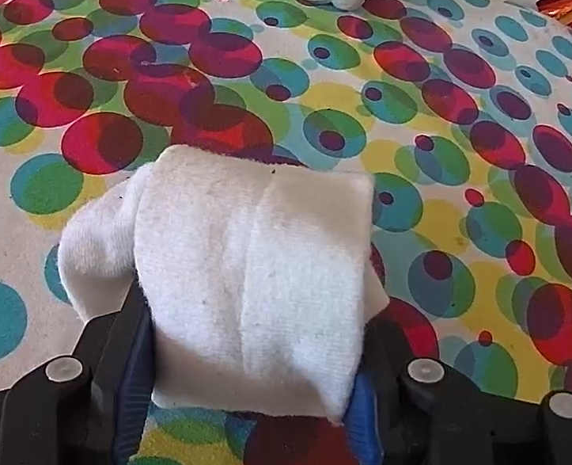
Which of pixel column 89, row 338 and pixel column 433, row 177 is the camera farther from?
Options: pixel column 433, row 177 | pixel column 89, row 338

pixel column 433, row 177

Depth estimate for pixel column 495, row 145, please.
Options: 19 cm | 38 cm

19 cm

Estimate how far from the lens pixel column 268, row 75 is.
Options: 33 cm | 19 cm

19 cm

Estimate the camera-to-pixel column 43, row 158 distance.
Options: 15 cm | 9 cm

15 cm

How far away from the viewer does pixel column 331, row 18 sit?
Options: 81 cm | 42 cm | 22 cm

22 cm

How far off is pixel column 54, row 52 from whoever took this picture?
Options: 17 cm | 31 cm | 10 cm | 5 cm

17 cm

